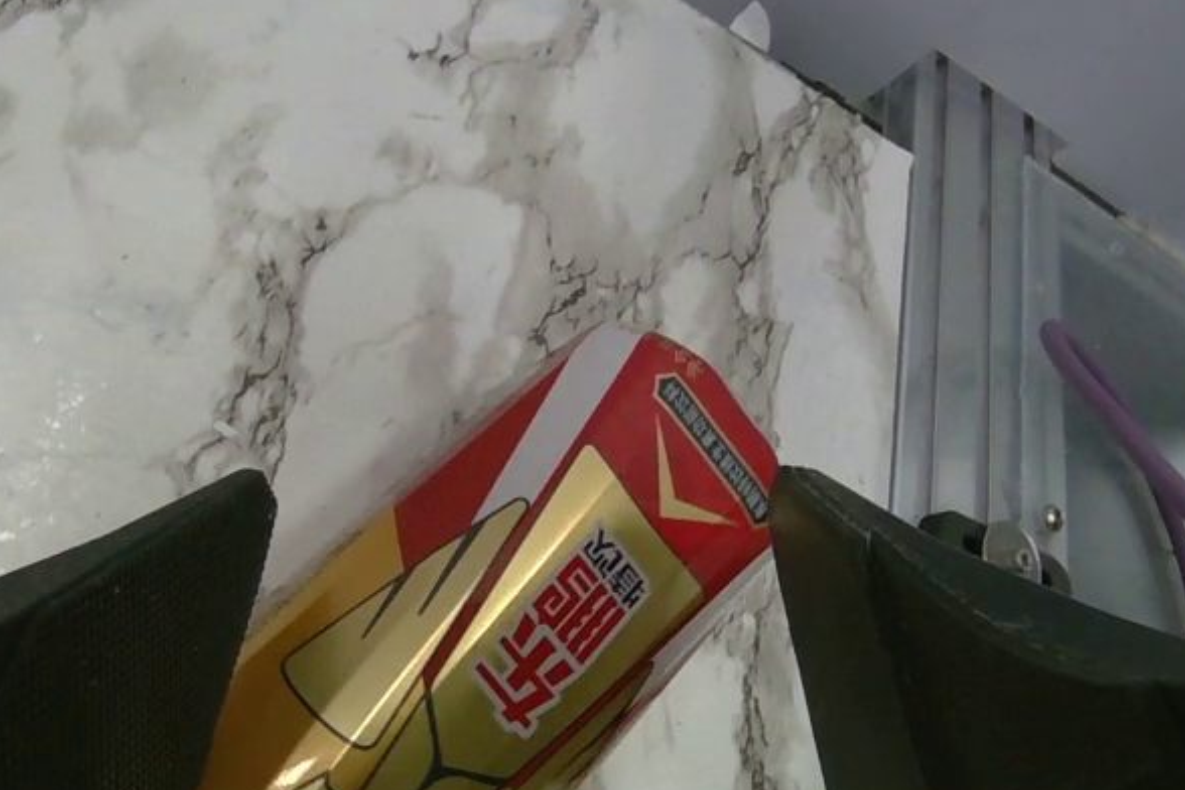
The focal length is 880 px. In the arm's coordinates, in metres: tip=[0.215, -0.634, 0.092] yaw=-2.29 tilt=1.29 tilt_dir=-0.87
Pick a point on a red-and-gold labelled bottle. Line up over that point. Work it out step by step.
Red-and-gold labelled bottle: pixel (472, 647)
Going straight down, the gripper lands at: (498, 496)
Gap right in the image ≈ -0.004 m
Gap up in the image ≈ -0.026 m
Image right, in the arm's axes = (cos(yaw), sin(yaw)) = (cos(-2.29), sin(-2.29)) = (-0.659, -0.752)
Image up, in the arm's axes = (-sin(yaw), cos(yaw)) = (0.752, -0.659)
Move = gap right · image right + gap up · image up = -0.004 · (-0.659, -0.752) + (-0.026) · (0.752, -0.659) = (-0.017, 0.020) m
New position = tip + move = (0.215, -0.634) + (-0.017, 0.020) = (0.198, -0.614) m
Length of the move = √((-0.017)² + 0.020²) = 0.026 m
Lined up before moving (within 0.02 m)? 0.026 ≥ 0.02, so no
